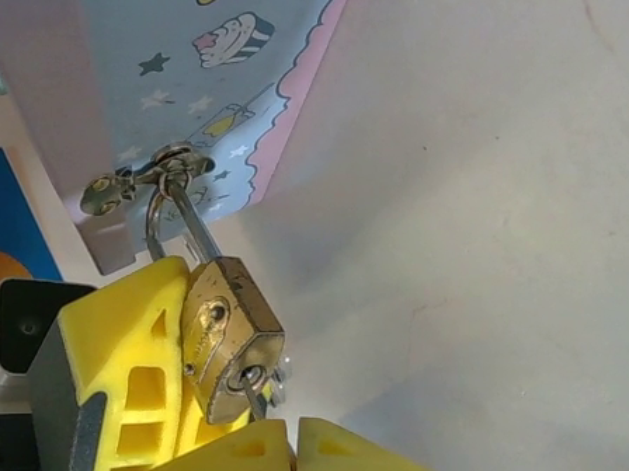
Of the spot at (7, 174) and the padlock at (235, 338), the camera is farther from the spot at (7, 174).
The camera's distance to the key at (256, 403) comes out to 13 cm.
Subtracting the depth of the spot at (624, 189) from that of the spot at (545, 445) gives 4 cm.
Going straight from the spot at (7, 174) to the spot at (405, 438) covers 69 cm.
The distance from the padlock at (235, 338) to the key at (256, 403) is 2 cm.
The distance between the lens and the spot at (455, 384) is 16 cm.
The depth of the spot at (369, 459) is 8 cm.
